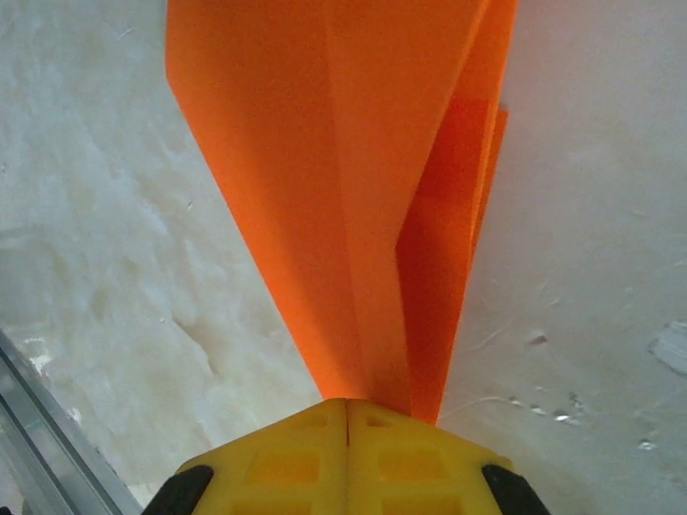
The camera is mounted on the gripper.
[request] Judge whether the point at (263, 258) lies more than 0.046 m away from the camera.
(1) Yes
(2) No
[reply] (1)
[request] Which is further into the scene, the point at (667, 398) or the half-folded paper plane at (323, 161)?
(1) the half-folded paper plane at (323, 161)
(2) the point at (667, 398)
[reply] (1)
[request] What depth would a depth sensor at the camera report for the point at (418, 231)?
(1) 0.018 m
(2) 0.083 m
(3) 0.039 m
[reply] (2)
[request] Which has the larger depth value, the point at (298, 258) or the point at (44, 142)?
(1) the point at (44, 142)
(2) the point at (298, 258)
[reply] (1)
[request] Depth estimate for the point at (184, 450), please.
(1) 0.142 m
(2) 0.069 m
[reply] (1)
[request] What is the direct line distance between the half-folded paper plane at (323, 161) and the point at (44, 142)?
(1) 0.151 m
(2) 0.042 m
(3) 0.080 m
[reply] (1)
